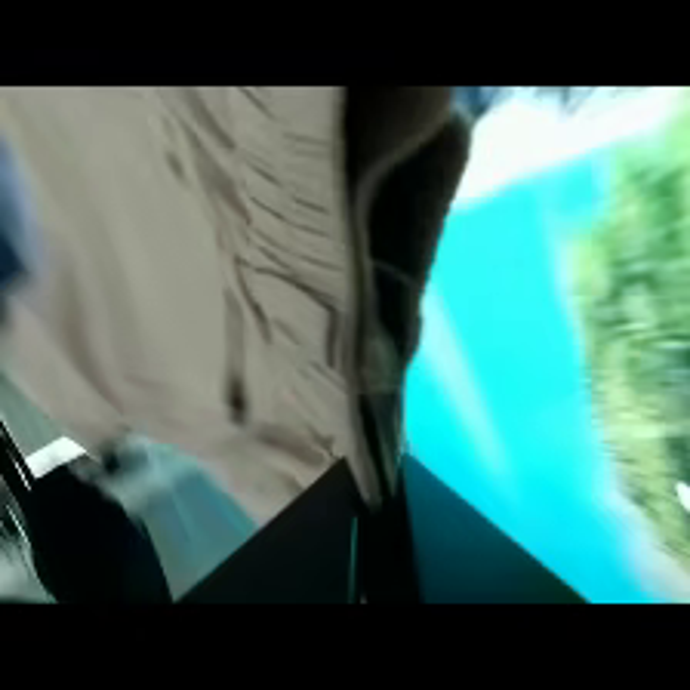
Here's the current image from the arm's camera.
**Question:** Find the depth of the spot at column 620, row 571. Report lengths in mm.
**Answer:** 272 millimetres.

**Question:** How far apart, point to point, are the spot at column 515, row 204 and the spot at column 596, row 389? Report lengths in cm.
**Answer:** 6.7 centimetres.

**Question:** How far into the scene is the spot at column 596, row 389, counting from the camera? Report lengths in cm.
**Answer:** 23.4 centimetres.

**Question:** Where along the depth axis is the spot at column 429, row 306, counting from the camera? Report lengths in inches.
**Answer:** 11.1 inches.

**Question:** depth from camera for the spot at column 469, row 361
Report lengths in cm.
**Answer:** 27.9 centimetres.

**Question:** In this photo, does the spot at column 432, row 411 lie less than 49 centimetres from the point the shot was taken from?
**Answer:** Yes.

